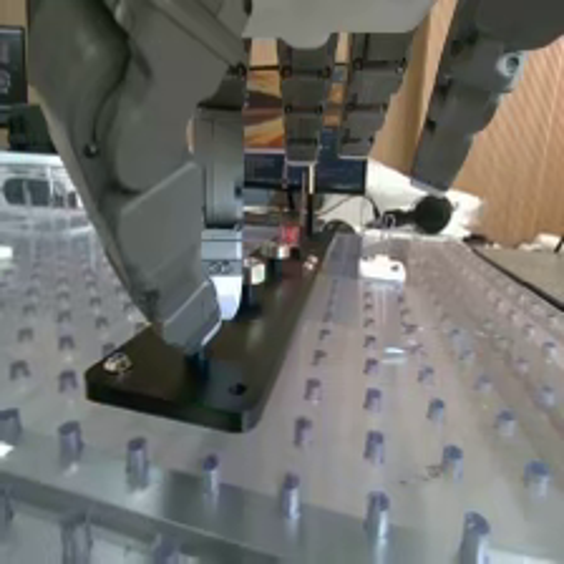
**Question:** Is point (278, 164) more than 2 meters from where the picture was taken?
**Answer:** No

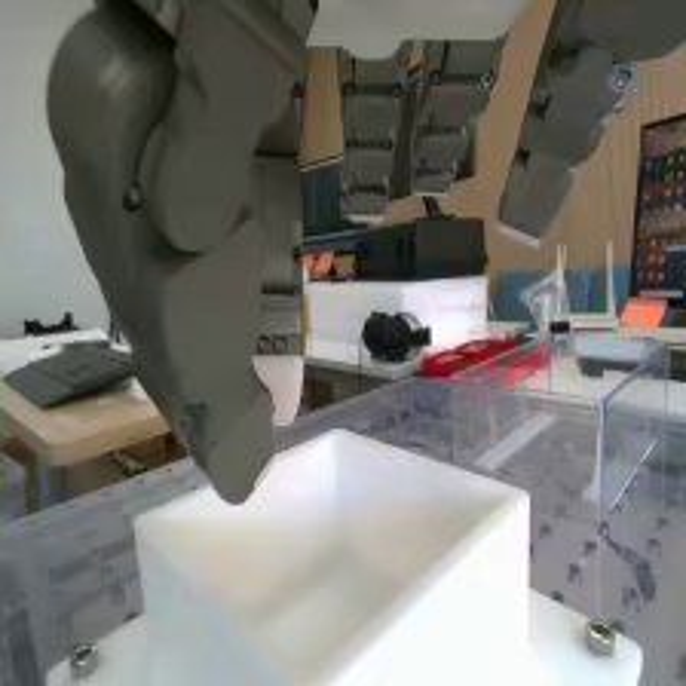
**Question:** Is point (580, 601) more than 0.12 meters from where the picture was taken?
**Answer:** Yes

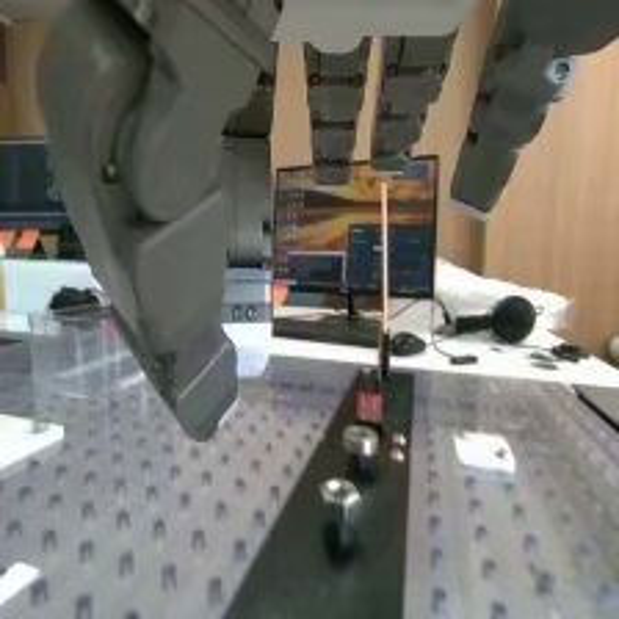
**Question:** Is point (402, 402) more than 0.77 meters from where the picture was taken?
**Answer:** No

